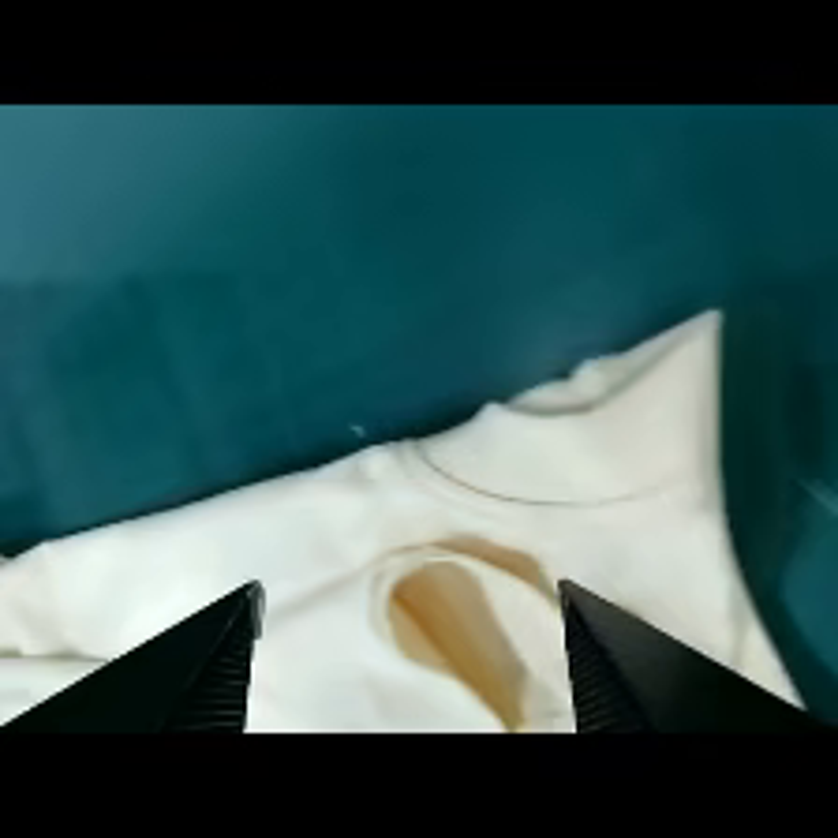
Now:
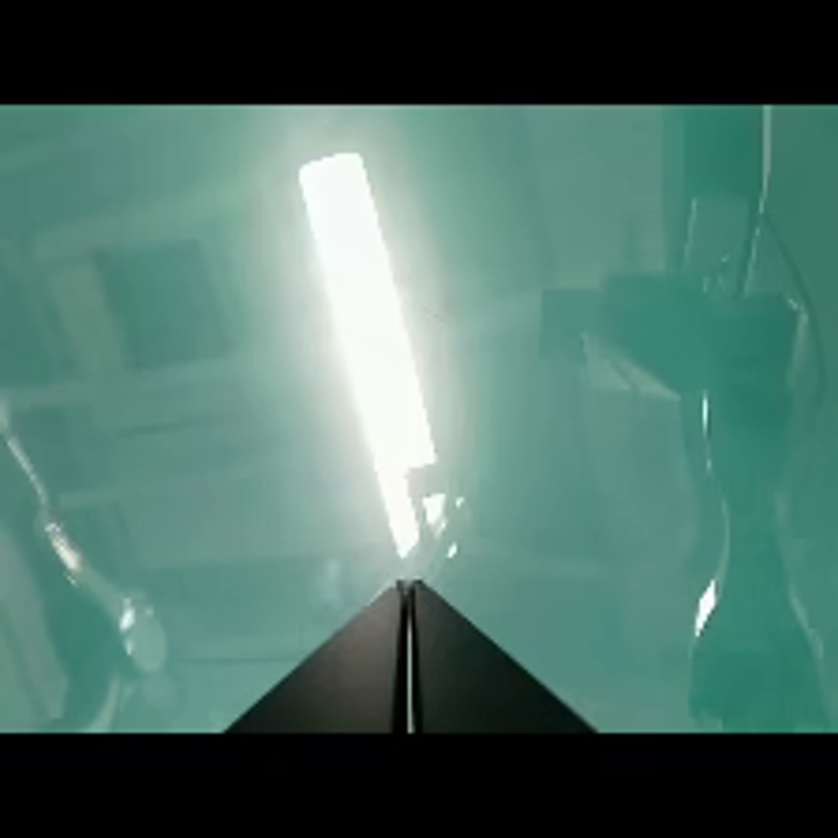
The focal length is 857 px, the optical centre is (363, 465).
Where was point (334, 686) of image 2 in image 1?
on the gripper
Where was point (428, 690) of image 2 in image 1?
on the gripper
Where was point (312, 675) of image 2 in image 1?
on the gripper
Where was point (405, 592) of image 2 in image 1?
on the gripper
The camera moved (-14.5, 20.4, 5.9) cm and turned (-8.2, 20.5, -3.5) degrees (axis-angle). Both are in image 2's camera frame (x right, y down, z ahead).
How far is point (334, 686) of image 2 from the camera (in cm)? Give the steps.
In image 1: it moves with the camera, so can't triangulate
Depth ≈ 12.0 cm
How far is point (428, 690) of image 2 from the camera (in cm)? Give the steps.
In image 1: it moves with the camera, so can't triangulate
Depth ≈ 12.4 cm
